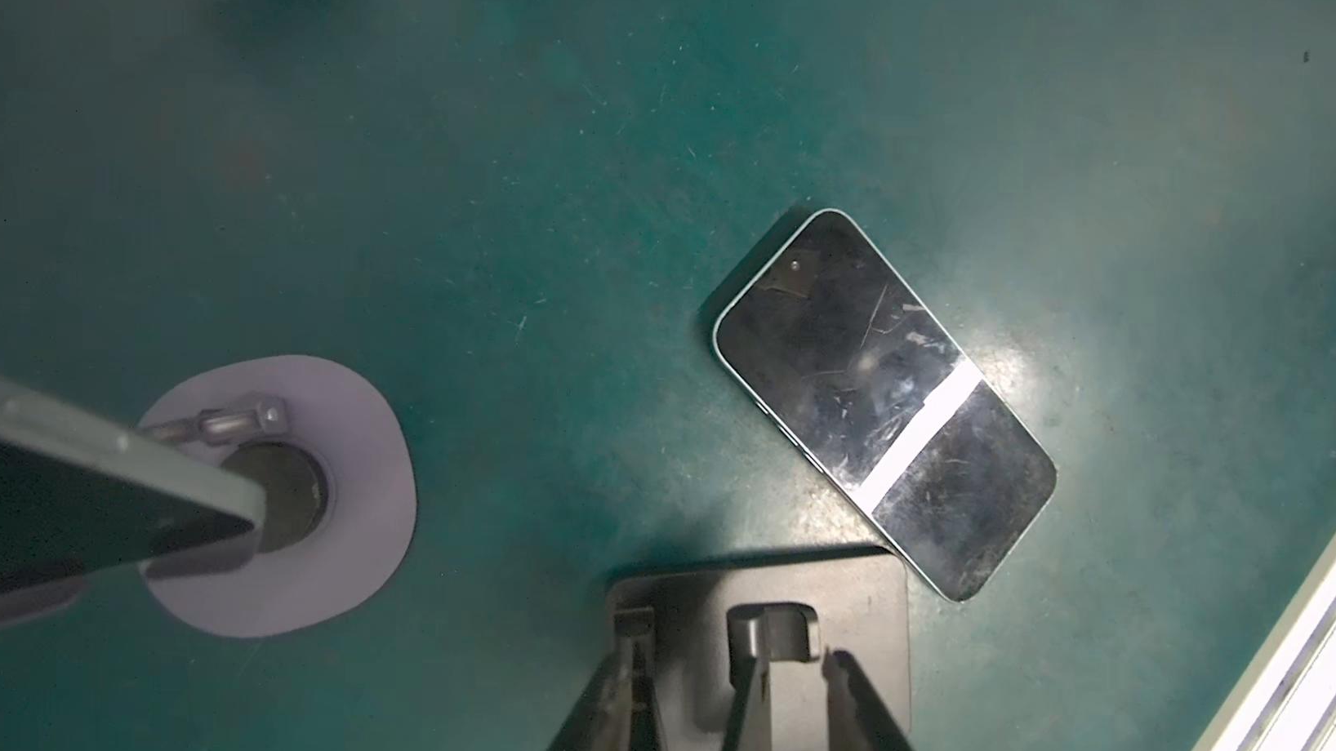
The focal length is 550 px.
Should the camera pan left to bring the round-based stand at (358, 516) to the centre of the shot? Yes.
Suppose a toy car drives from the round-based stand at (358, 516) straight to the photo's left side. Does it have to cross the middle of the photo? No.
